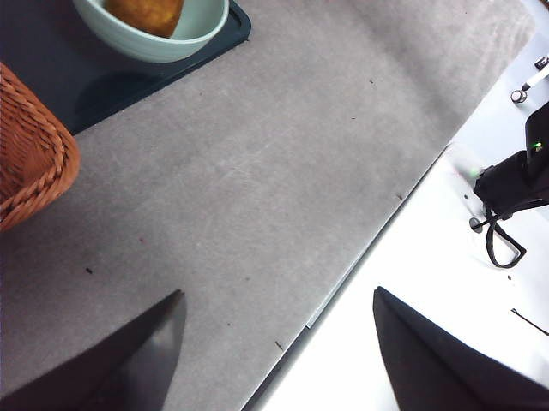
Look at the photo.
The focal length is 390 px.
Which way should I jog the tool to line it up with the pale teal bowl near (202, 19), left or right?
My answer: left.
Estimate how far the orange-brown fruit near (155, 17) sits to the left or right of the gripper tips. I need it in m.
For the orange-brown fruit near (155, 17): 0.108 m left.
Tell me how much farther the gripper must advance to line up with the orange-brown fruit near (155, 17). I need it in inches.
Estimated 10.4 in.
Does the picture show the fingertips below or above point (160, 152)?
The fingertips appear below point (160, 152) in the picture.
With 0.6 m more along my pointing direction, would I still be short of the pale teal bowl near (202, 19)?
No
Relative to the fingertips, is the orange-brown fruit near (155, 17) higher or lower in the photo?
The orange-brown fruit near (155, 17) is higher in the photo.
